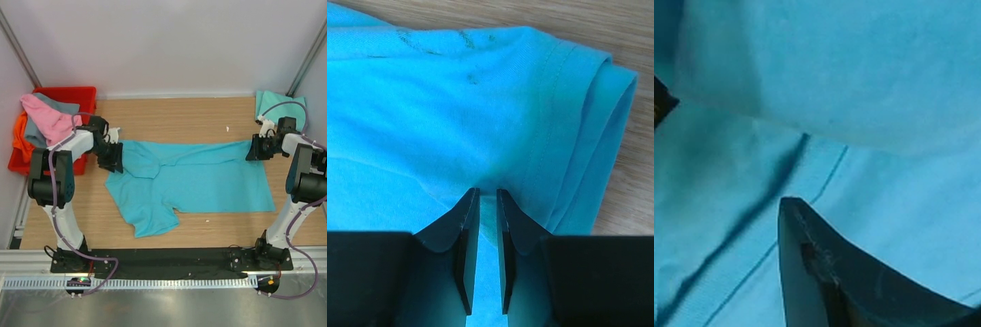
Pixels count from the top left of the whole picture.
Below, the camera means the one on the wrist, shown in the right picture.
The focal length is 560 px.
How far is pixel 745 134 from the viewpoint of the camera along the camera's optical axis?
0.15 meters

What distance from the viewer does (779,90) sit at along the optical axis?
0.13 metres

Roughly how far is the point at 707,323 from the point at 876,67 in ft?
0.38

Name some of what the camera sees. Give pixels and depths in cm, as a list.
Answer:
- shirt (914, 6): 13.0 cm

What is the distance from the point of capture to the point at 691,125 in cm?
14.2

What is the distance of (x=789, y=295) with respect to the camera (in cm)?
12.6

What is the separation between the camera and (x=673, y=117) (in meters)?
0.14

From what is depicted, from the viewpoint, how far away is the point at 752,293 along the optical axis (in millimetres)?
201

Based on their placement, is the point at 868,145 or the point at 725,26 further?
the point at 868,145

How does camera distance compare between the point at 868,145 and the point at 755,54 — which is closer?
the point at 755,54

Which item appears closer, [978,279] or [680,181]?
[680,181]

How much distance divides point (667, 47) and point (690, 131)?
25mm

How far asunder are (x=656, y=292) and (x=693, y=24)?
0.10 m

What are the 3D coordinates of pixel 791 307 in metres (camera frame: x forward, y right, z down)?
(0.124, -0.006, 0.031)

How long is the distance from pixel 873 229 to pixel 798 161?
0.05 metres

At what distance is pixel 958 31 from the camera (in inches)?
5.61

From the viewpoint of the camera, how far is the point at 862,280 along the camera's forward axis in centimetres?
9.1

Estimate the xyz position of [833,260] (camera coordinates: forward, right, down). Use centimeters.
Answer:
(9.9, 0.2, 1.7)
